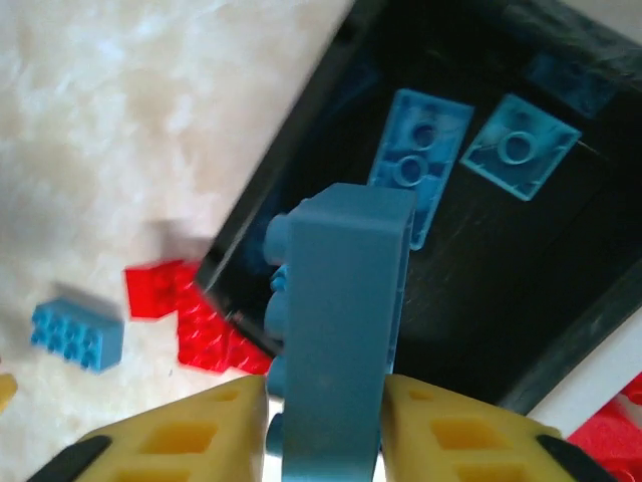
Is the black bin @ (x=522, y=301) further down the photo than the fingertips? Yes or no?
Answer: No.
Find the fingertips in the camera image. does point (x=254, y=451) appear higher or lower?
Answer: Lower.
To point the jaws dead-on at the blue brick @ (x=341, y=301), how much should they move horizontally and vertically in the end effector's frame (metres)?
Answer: 0.003 meters to the right; 0.032 meters up.
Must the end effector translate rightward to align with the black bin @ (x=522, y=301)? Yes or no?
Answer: Yes.
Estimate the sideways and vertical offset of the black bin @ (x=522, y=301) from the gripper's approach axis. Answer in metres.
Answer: 0.089 meters to the right; 0.026 meters down.
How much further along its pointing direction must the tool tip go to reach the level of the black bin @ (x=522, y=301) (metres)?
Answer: About 0.077 meters.
